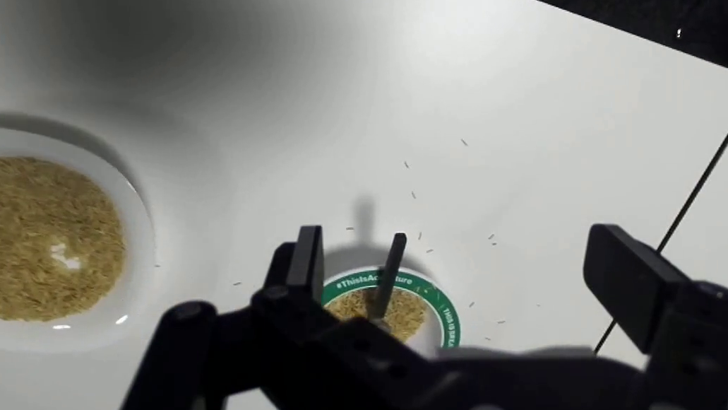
Tell me how far into the scene pixel (206, 85) sits, measured from the camera. -> Approx. 38 cm.
Tell me how far into the scene pixel (517, 116) sits, measured from the camera. -> Approx. 42 cm.
Tell me how far into the scene pixel (66, 124) sits, measured from the camera. -> Approx. 39 cm.
Tell me how far into the scene pixel (599, 2) sits, measured from the camera. -> Approx. 111 cm.
Tell me how far into the scene pixel (618, 49) sits, measured from the camera. -> Approx. 40 cm.
